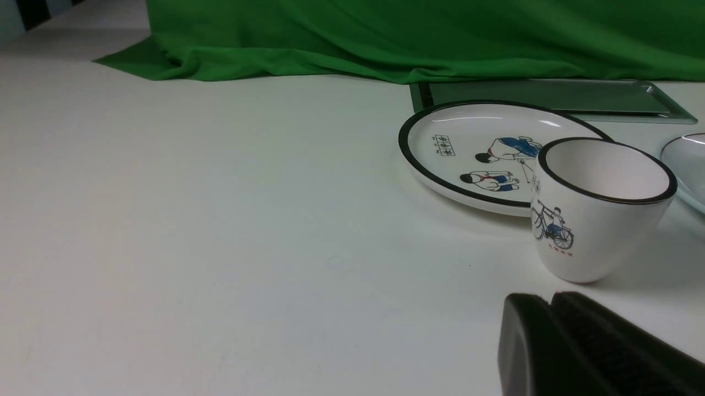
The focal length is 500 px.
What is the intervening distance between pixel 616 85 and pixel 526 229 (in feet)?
1.121

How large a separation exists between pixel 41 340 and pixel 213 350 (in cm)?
9.8

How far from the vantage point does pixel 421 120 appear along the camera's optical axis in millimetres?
475

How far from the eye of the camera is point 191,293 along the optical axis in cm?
31.2

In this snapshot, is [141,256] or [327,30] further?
[327,30]

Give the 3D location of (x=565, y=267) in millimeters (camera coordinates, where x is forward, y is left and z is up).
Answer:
(312, -132, -40)

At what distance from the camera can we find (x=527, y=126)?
1.605 ft

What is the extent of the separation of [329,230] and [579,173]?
6.88 inches

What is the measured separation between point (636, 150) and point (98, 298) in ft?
1.139

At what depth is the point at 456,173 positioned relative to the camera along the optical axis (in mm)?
424

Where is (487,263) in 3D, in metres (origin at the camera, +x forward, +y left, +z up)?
(0.339, -0.091, -0.041)

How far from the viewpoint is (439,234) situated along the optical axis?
14.39 inches

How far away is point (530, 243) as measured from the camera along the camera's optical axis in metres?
0.356

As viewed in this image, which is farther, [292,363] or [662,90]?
[662,90]

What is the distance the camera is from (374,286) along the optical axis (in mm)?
319

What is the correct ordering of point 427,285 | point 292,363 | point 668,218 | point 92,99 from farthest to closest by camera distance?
point 92,99 > point 668,218 > point 427,285 > point 292,363

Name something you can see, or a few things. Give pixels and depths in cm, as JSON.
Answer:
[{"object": "black-rimmed cup", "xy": [600, 206], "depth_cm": 26.9}]

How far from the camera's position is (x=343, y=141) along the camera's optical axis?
483 millimetres
